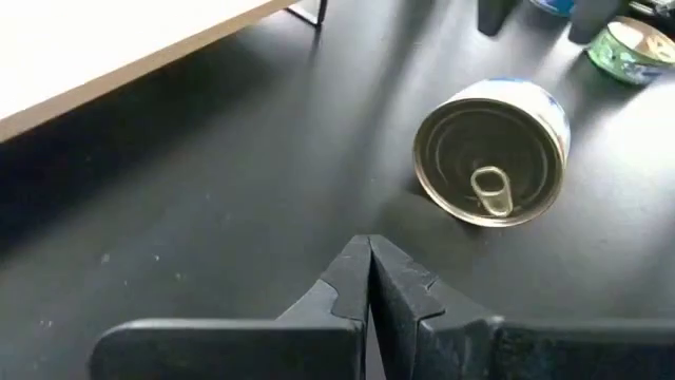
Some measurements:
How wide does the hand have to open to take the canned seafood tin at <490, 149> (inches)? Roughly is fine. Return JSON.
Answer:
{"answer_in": 3}
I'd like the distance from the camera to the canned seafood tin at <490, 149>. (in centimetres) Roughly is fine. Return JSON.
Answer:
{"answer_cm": 18}
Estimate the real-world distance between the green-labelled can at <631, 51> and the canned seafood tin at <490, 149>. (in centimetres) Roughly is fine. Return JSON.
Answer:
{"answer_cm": 33}
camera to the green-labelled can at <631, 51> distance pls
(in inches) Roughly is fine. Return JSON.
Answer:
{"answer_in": 14}
